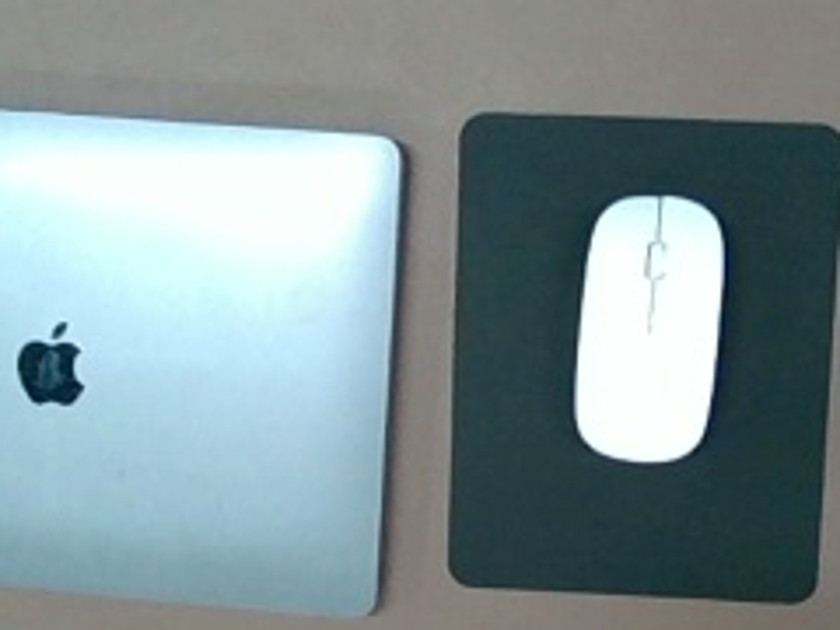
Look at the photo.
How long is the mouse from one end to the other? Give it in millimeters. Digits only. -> 113
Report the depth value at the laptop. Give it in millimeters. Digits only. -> 598
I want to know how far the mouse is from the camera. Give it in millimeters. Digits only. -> 573
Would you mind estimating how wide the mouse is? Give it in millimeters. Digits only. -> 59
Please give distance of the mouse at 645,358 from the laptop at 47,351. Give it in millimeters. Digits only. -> 264
